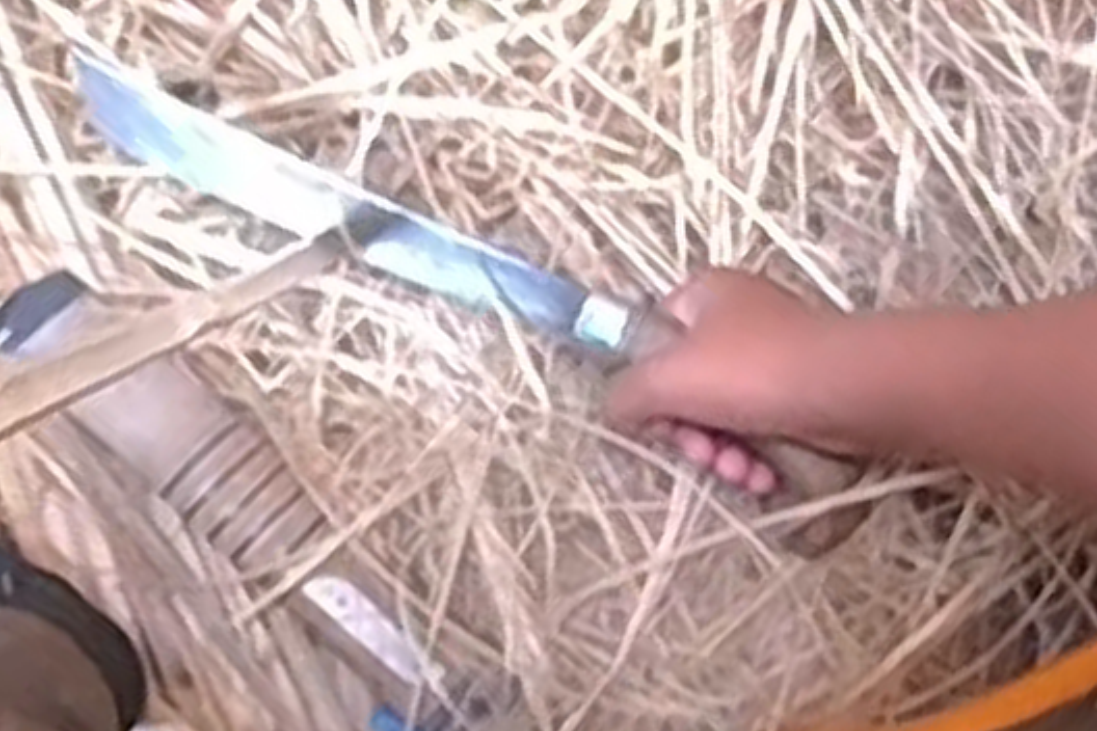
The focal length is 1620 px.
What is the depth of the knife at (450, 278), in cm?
69.6
